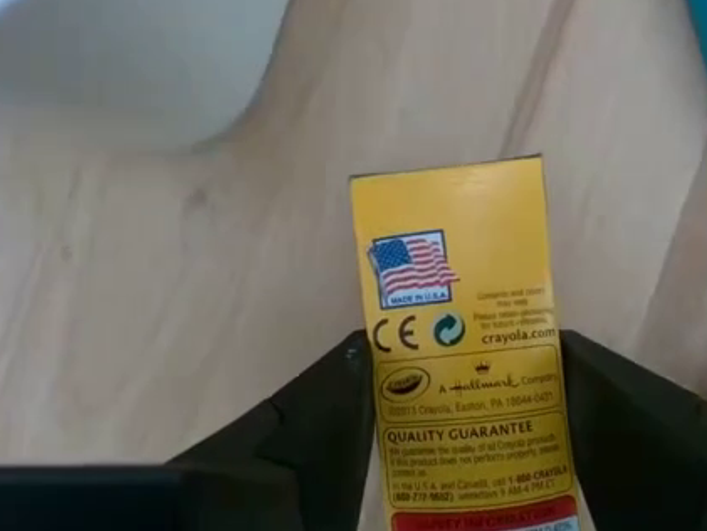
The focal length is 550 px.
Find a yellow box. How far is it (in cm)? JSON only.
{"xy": [449, 222], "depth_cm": 9.5}
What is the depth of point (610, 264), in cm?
12.4
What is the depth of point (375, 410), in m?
0.10
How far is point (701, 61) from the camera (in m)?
0.12
